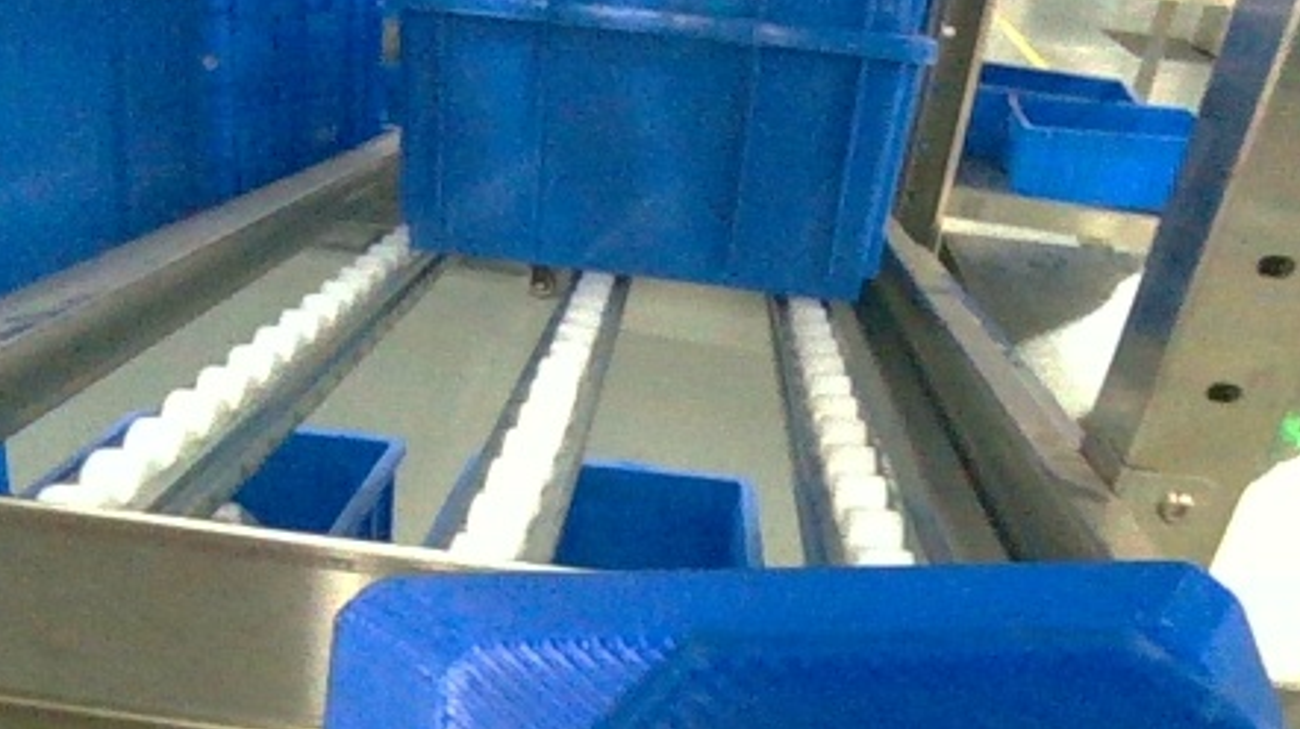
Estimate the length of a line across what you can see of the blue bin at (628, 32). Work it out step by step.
Physical size: about 33.2 cm
Edges: (402, 18), (934, 52)
Size in pixels = sqrt((934 - 402)^2 + (52 - 18)^2) = 533 px
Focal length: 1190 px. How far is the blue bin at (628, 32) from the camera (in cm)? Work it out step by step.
Distance from the camera = focal length * physical size / size in pixels = 1190 * 33.2 / 533 = 74.1 cm
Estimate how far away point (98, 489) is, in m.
0.433
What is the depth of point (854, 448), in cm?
55.4
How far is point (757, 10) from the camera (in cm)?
73.0
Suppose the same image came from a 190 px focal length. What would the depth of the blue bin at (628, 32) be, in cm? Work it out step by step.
Distance from the camera = focal length * physical size / size in pixels = 190 * 33.2 / 533 = 11.8 cm
